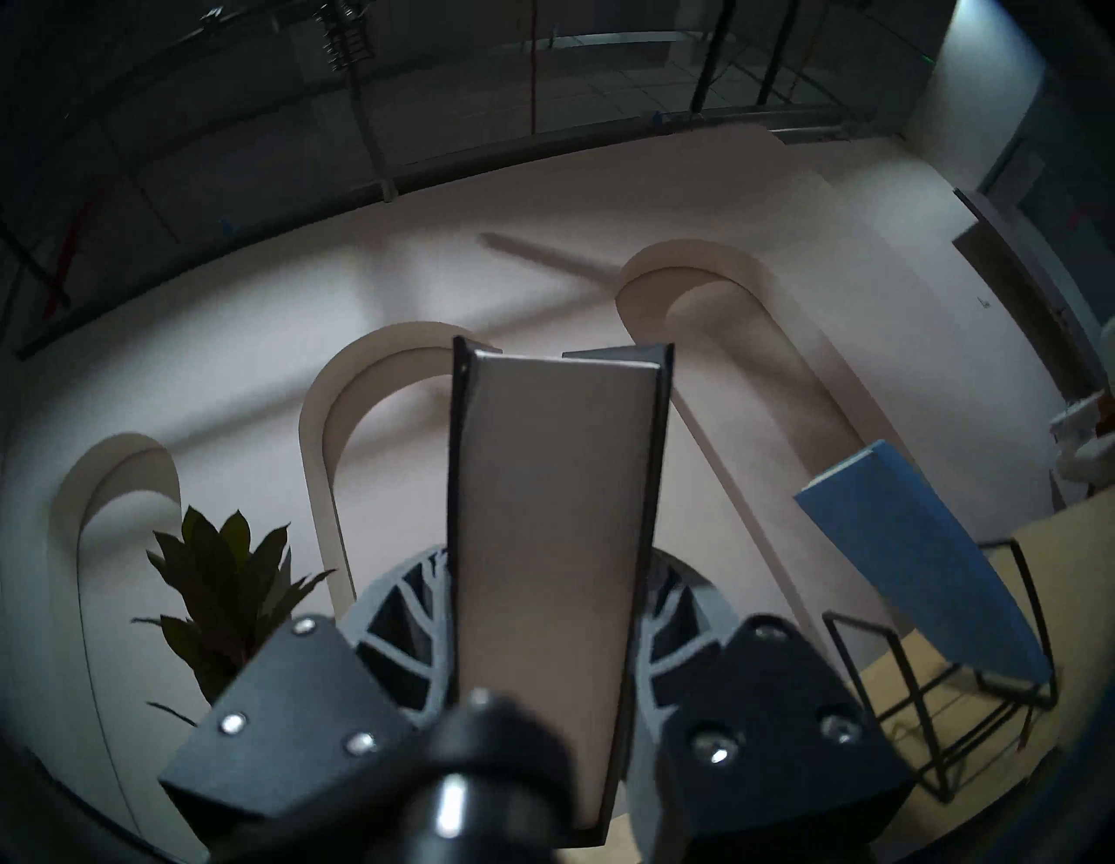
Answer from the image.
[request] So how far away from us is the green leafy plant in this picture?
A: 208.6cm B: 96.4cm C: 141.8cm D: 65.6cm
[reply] B
